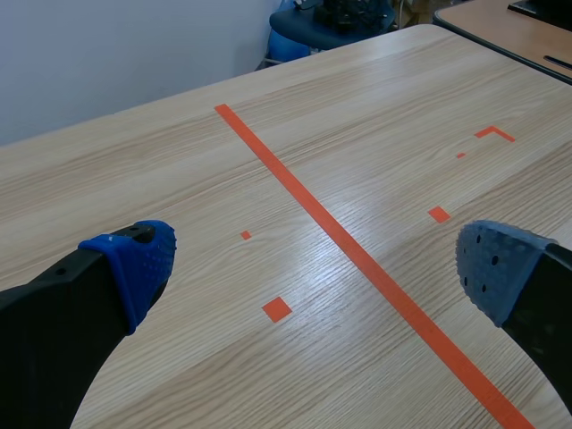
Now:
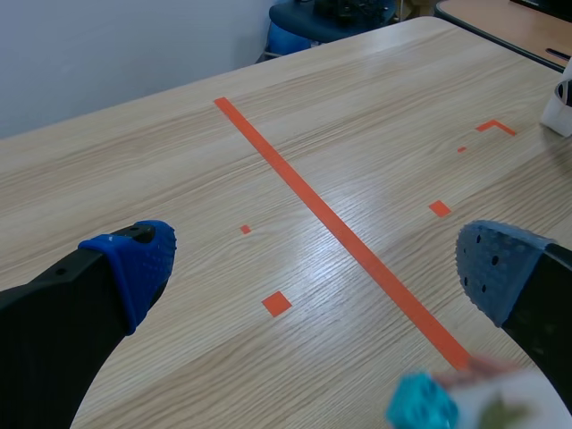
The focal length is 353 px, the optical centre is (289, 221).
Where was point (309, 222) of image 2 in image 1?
[309, 227]
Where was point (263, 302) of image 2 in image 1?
[263, 308]
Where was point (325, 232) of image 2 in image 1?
[325, 238]
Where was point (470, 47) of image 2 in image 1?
[468, 55]
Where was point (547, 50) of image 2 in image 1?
[545, 57]
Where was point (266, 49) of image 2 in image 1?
[267, 56]
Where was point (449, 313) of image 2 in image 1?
[448, 318]
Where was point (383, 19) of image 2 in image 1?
[383, 26]
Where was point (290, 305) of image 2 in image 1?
[290, 310]
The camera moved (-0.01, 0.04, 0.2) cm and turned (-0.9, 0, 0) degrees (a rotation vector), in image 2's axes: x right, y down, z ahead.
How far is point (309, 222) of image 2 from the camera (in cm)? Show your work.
Same point in image 1: (309, 227)
Lens distortion: small
With the camera's turn undone = (309, 227) rotated by (0.9, 0, 0) degrees = (309, 221)
Parallax in y = 221 − 222 = -1 px, too small to triangulate
Depth by eye ≈ 35.9 cm
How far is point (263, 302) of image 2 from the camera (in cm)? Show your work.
Same point in image 1: (263, 308)
Lens distortion: small
With the camera's turn undone = (263, 308) rotated by (0.9, 0, 0) degrees = (263, 302)
Parallax in x = 263 − 263 = 0 px, too small to triangulate
Depth by eye ≈ 30.7 cm
